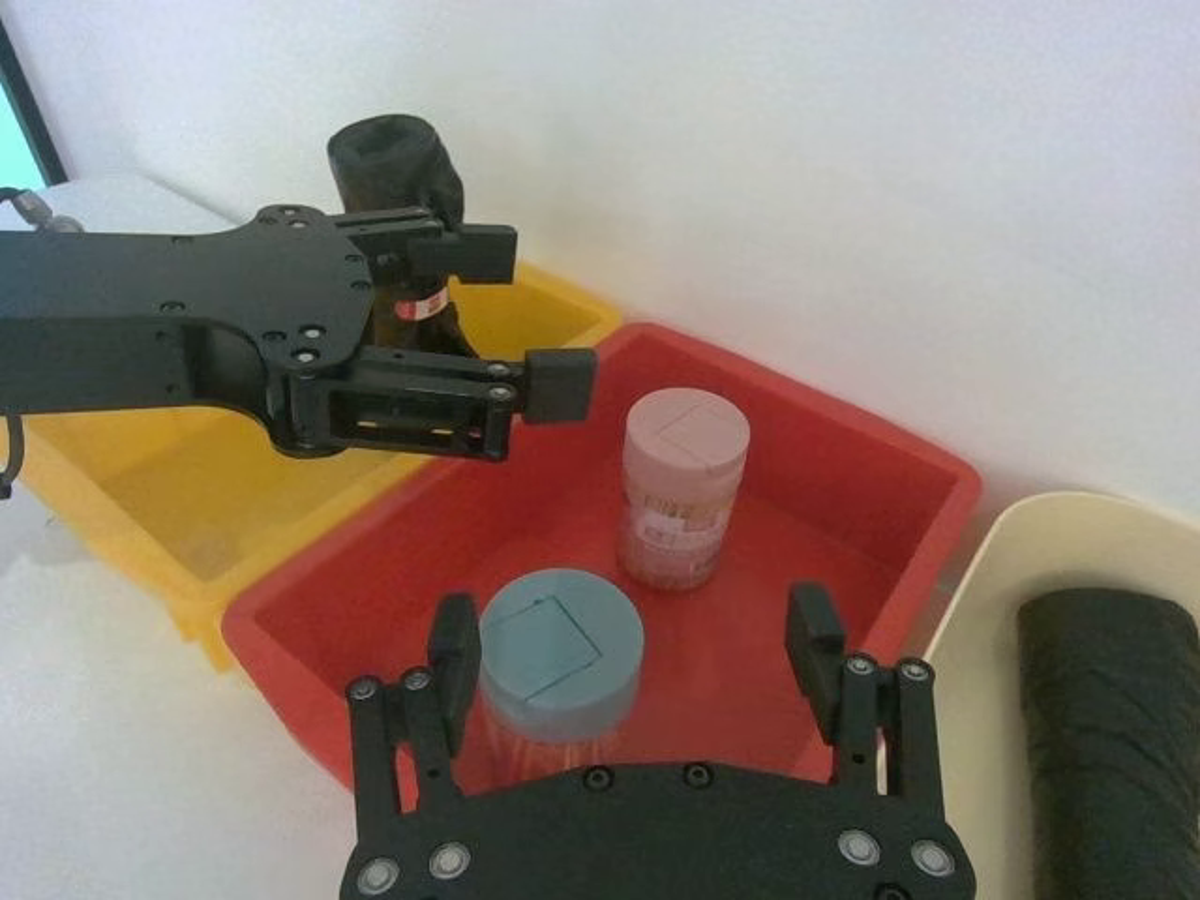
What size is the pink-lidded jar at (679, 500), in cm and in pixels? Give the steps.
Physical size ≈ 9.0 cm
Edges: (670, 589), (692, 388)
Apparent size = sqrt((692 - 670)^2 + (589 - 388)^2) = 202 px
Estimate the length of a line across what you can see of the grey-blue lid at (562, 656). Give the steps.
Physical size ≈ 5.2 cm
Edges: (562, 569), (562, 741)
Apparent size = 741 - 569 = 172 px
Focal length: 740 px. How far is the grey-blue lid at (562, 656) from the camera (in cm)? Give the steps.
Distance from the camera = focal length * physical size / apparent size = 740 * 5.2 / 172 = 22.4 cm
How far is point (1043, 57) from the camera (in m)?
0.236
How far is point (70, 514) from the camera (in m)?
0.264
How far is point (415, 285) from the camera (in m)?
0.326
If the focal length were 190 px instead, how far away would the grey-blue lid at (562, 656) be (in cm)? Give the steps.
Distance from the camera = focal length * physical size / apparent size = 190 * 5.2 / 172 = 5.7 cm
